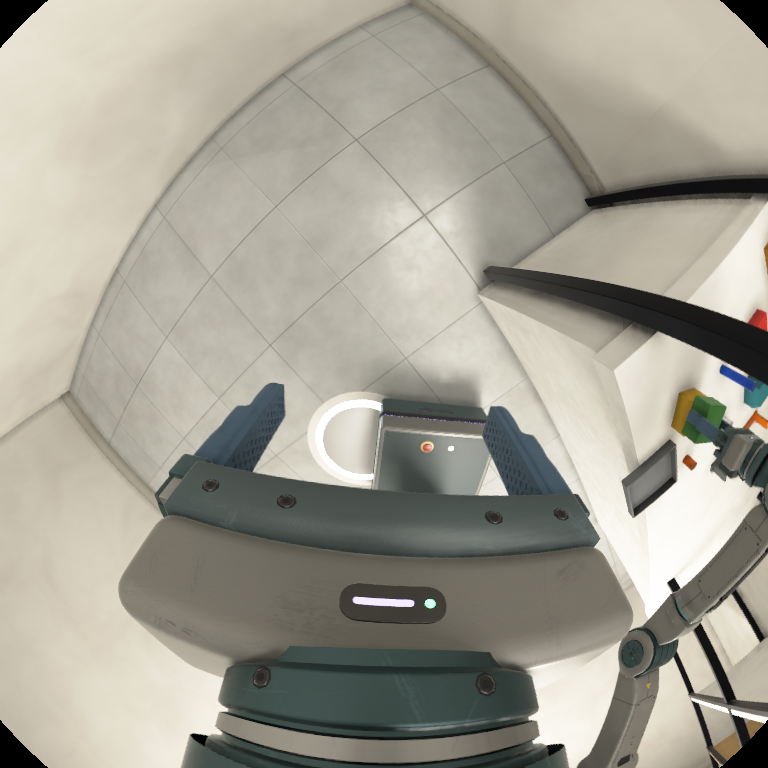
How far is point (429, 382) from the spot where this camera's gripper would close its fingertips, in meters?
1.120

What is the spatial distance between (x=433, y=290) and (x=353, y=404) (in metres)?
0.578

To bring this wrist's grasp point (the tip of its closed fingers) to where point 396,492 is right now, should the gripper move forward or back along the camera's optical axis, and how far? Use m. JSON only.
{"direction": "back", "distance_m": 0.089}

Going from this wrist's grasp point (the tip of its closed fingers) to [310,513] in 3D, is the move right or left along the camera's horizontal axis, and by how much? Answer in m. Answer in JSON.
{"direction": "left", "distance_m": 0.018}

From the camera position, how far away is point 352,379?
4.161ft

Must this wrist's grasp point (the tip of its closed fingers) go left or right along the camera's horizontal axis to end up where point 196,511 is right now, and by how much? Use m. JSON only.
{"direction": "left", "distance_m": 0.045}

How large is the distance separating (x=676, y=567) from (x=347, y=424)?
155.9 cm

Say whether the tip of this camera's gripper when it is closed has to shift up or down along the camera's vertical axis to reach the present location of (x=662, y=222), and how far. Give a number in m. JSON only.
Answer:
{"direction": "up", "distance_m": 0.444}

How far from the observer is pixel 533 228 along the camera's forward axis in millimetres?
1003

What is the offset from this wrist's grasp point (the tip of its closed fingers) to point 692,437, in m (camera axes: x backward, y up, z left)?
(-0.150, -0.072, -0.499)

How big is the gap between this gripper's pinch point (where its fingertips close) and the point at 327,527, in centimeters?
10.4

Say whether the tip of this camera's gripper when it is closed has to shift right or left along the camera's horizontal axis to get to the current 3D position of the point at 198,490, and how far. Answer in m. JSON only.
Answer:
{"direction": "left", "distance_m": 0.047}

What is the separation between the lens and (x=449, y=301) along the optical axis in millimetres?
1135

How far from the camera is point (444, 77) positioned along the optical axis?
0.760 metres

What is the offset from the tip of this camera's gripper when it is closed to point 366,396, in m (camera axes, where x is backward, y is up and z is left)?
(-1.134, -0.038, 0.075)

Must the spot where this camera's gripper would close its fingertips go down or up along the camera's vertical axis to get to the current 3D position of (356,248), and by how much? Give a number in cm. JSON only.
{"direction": "up", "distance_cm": 51.7}

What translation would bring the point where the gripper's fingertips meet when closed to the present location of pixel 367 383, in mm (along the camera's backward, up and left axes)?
(-1111, 17, 70)

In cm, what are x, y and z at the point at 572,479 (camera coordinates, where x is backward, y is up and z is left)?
(-148.4, -55.0, -108.6)

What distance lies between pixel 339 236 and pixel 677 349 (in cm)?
107.5

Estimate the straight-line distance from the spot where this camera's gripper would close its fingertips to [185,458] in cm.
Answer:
10.3
